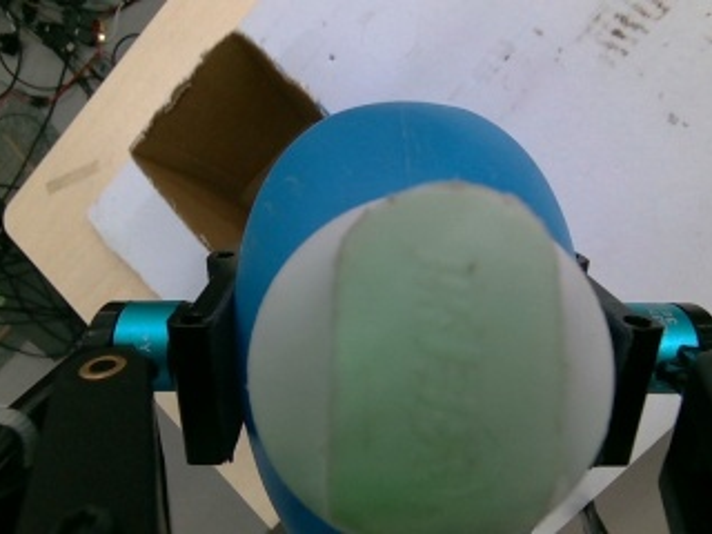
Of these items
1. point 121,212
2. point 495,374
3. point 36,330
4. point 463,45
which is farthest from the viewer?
point 36,330

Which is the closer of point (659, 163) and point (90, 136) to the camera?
point (659, 163)

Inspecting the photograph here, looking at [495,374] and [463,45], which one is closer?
[495,374]

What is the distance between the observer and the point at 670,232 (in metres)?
0.377

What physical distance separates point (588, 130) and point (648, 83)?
5.8cm

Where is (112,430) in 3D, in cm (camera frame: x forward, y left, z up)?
(5.9, 3.0, -2.0)

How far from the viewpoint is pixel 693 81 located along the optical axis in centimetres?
38.0

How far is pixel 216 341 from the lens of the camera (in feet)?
0.271

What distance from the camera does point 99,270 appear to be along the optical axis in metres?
0.461

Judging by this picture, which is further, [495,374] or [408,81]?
[408,81]

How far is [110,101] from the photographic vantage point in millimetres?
474

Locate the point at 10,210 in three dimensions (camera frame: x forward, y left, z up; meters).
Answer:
(0.488, 0.355, 0.058)

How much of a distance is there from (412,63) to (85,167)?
0.332m

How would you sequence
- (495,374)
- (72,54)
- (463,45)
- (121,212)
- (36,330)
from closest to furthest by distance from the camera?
(495,374)
(463,45)
(121,212)
(36,330)
(72,54)

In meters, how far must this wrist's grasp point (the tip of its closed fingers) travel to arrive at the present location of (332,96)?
0.355

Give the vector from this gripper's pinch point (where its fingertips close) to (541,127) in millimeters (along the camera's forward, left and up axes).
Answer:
(284, -145, 122)

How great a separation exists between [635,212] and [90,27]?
1509 mm

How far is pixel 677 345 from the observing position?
8.5cm

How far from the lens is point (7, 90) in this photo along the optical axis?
1.381 metres

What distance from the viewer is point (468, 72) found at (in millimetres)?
411

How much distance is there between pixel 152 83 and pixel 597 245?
1.413 feet

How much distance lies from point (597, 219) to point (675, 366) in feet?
1.103

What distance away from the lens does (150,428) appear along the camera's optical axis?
0.060 metres

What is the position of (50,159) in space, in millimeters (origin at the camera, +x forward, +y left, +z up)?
(484, 311, 110)

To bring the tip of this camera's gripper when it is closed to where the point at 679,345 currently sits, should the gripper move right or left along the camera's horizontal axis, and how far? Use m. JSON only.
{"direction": "right", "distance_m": 0.049}

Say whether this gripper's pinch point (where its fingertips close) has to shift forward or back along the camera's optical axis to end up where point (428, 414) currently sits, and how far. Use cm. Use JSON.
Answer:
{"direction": "back", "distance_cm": 5.5}

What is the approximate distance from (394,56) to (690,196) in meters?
0.265
